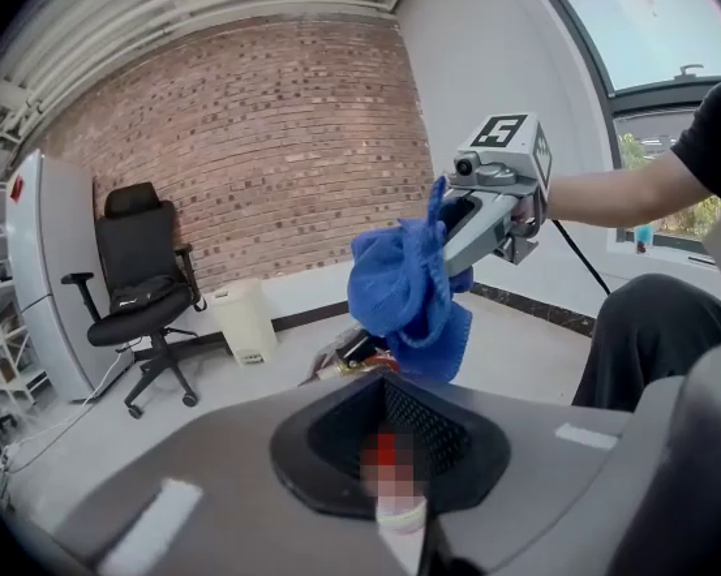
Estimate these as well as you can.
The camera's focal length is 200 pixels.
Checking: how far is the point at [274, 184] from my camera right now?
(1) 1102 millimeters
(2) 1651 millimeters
(1) 1102 millimeters
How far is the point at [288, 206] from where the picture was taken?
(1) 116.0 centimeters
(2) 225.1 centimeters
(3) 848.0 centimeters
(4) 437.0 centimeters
(1) 116.0 centimeters
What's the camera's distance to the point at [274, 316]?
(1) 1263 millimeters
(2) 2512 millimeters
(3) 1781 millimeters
(1) 1263 millimeters
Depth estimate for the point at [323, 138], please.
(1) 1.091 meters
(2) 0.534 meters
(1) 1.091 meters
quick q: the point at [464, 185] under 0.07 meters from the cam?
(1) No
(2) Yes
(1) No
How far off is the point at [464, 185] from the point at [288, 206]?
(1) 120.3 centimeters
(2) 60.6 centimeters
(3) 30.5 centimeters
(1) 120.3 centimeters
